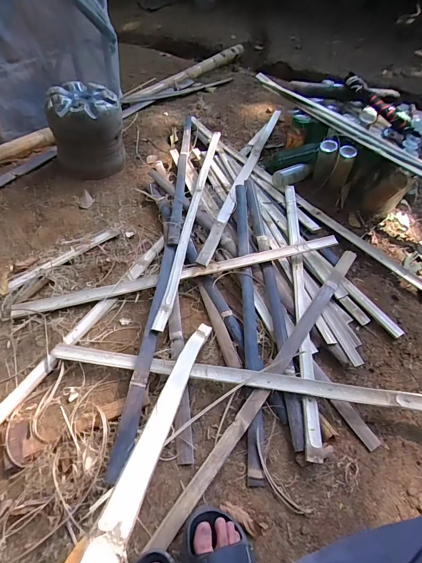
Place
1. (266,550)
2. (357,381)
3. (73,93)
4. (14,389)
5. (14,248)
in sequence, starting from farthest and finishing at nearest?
(73,93) > (14,248) > (357,381) > (14,389) > (266,550)

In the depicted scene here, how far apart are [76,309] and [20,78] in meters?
1.061

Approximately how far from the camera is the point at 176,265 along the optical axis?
909 mm

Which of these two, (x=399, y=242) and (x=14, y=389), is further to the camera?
(x=399, y=242)

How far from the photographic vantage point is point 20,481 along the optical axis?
0.579m

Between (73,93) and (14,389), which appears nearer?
(14,389)

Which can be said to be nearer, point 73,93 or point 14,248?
point 14,248

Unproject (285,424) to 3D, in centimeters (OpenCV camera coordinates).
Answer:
(15.7, 30.3, 69.5)

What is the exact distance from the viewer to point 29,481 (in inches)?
22.15

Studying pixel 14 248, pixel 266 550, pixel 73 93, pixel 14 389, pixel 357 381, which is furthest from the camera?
pixel 73 93

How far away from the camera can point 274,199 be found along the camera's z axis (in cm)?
116.2

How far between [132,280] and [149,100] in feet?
3.929

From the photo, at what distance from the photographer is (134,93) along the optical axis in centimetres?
172.4

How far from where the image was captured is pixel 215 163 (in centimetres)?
124.6

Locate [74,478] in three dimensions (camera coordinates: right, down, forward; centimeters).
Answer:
(-23.5, 33.8, 56.5)

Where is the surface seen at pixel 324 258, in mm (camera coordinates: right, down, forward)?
(347, -69, 1005)

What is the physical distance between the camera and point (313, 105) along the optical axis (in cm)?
127.0

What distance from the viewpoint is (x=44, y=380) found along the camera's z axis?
2.320 feet

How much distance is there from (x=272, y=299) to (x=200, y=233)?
0.313 m

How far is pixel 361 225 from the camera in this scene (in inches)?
45.35

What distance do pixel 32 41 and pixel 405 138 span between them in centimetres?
150.0

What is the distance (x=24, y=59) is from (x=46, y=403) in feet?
4.378

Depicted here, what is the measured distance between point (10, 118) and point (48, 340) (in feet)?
3.357
